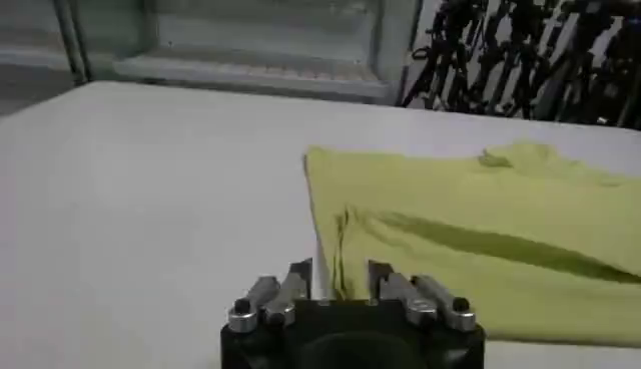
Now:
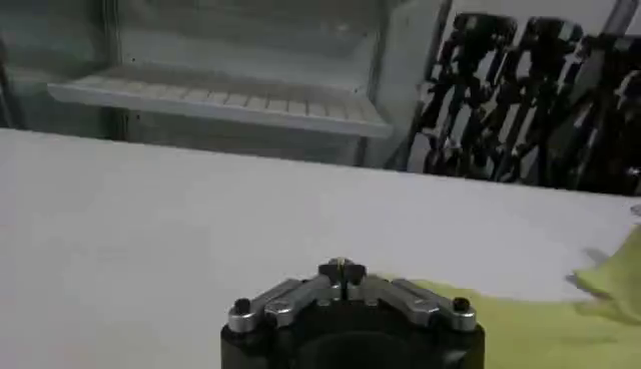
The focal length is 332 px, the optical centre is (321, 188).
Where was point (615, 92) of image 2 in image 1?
[588, 51]
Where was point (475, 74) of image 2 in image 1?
[460, 40]
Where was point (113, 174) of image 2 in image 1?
[190, 105]
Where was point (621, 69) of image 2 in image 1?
[593, 30]
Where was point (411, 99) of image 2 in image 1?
[400, 65]
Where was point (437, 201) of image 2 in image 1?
[404, 120]
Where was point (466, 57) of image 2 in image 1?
[450, 26]
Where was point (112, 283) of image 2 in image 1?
[209, 144]
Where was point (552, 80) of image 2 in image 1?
[533, 43]
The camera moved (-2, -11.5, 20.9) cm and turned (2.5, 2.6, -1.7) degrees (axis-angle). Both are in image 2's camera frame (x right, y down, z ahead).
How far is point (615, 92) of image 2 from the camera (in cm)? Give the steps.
In image 1: (588, 51)
Lens distortion: small
With the camera's turn undone = (588, 51) rotated by (-2.5, -2.6, 1.7) degrees = (564, 79)
Parallax in x = 564 - 615 = -51 px
Pixels from centre = 564 - 321 = 243 px
Depth = (focal length × move right - pixels from centre × move ahead) / parallax = (332 × (-2) - 243 × 20.9) / (-51) = (-664 - 5078.7) / (-51) = -5742.7 / (-51) = 112.6 cm
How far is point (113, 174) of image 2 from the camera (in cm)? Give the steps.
In image 1: (190, 105)
Lens distortion: small
With the camera's turn undone = (190, 105) rotated by (-2.5, -2.6, 1.7) degrees = (176, 115)
Parallax in x = 176 - 113 = 63 px
Pixels from centre = 176 - 321 = -145 px
Depth = (focal length × move right - pixels from centre × move ahead) / parallax = (332 × (-2) - (-145) × 20.9) / 63 = (-664 - (-3030.5)) / 63 = 2366.5 / 63 = 37.6 cm
